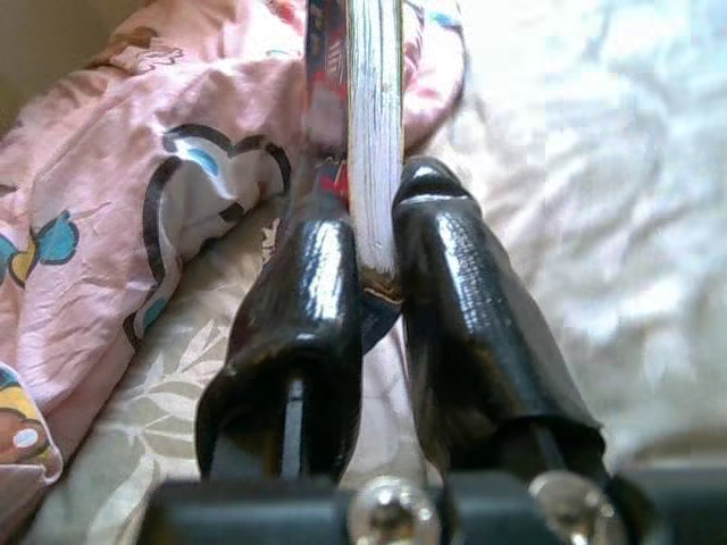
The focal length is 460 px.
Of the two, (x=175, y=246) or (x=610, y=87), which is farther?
(x=610, y=87)

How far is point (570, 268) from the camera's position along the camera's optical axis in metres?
0.27

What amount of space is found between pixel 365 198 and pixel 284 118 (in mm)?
296

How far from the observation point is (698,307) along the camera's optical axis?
233mm

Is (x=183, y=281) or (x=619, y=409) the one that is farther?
(x=183, y=281)

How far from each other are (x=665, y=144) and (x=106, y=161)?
40.7 centimetres

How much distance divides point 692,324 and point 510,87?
0.29m

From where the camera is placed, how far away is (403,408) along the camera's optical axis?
23.0cm

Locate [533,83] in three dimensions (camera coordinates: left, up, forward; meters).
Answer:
(-0.166, 0.174, 0.426)

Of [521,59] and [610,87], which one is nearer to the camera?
[610,87]

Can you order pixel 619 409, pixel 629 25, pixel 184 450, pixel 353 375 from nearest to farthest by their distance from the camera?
pixel 353 375 < pixel 619 409 < pixel 184 450 < pixel 629 25

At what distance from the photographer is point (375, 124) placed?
80 millimetres

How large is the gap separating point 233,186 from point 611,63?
364 mm

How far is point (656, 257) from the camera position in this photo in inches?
10.27

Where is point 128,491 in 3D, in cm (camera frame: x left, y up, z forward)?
(12.0, -11.7, 23.7)

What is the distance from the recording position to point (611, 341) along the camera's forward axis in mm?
232

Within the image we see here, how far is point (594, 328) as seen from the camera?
0.24 m

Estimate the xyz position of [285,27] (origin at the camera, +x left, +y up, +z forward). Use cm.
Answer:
(10.0, 33.2, 62.5)

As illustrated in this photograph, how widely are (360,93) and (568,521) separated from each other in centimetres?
7.2

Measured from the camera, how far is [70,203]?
325 mm

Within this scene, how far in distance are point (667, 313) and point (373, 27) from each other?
0.23 meters

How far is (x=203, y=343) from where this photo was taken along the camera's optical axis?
0.29 metres

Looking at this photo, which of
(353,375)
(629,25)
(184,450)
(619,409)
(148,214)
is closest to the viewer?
(353,375)
